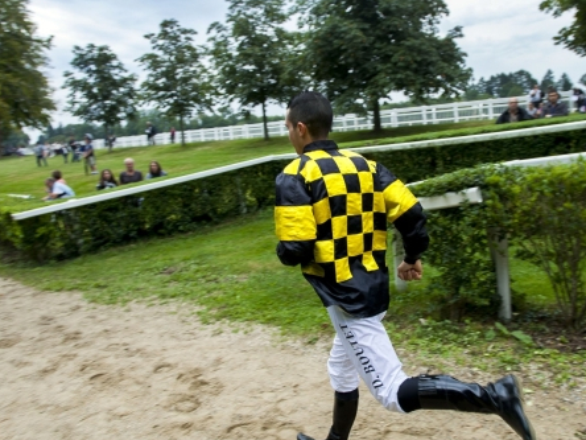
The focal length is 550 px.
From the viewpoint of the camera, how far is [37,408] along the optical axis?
430 cm

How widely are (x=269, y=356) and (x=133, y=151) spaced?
32571 millimetres

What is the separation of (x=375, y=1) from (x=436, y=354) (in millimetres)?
20821

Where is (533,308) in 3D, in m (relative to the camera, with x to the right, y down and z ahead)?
(2.14, 0.79, 4.75)

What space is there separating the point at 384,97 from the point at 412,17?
3553 mm

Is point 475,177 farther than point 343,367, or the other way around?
point 475,177

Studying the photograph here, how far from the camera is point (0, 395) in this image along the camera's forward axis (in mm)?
4629

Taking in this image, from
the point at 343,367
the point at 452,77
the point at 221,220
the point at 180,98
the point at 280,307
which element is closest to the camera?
the point at 343,367

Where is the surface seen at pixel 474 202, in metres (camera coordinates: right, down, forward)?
(1.46, -0.14, 4.34)

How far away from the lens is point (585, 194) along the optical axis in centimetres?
387

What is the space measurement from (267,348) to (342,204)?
269 cm

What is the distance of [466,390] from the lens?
250 cm

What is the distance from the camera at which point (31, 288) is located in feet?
27.1

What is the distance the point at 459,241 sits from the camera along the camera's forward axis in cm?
454

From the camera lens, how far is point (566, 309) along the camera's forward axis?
170 inches

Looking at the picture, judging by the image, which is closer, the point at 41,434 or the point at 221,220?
the point at 41,434

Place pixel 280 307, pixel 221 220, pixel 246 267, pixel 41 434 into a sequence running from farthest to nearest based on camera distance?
pixel 221 220, pixel 246 267, pixel 280 307, pixel 41 434

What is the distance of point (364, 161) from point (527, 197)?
1.86 metres

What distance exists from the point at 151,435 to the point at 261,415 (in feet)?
2.47

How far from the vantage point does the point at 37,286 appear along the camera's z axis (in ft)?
27.5

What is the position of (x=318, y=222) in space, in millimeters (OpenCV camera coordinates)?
(128, 13, 2685)

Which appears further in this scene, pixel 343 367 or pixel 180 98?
pixel 180 98

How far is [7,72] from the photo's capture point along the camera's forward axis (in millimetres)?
38398
